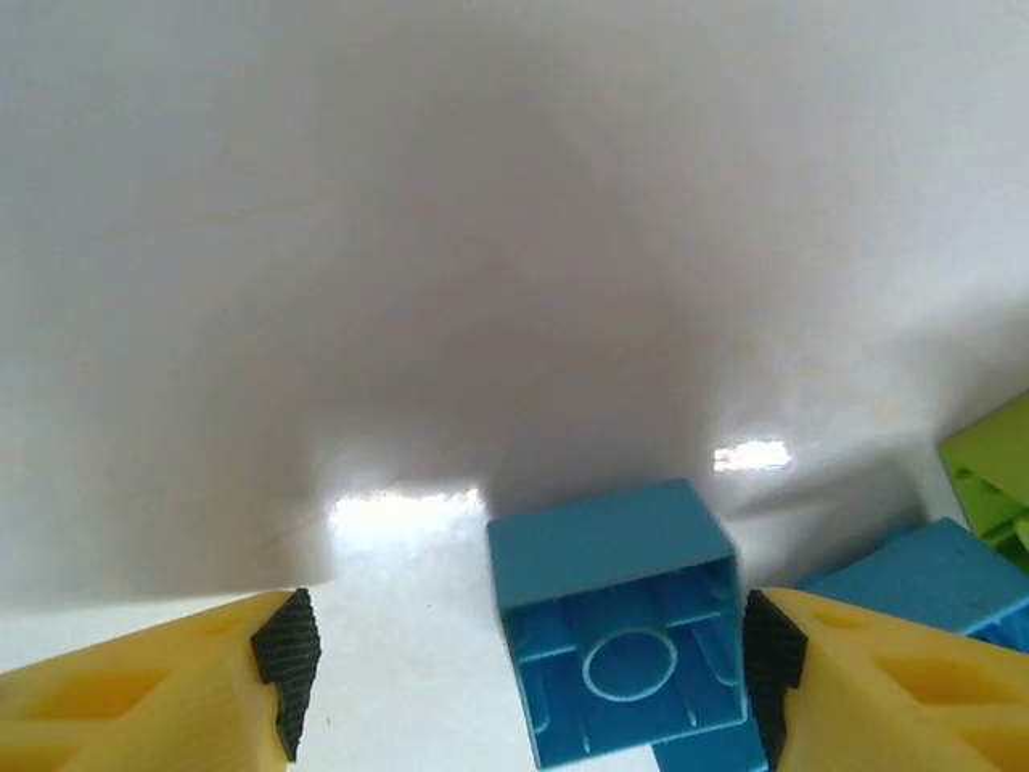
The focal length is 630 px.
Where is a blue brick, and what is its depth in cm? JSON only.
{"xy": [616, 587], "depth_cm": 8.8}
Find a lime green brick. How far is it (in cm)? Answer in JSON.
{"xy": [988, 454], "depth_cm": 10.1}
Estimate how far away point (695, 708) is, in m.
0.09
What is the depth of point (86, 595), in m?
0.10
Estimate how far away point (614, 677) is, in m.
0.09
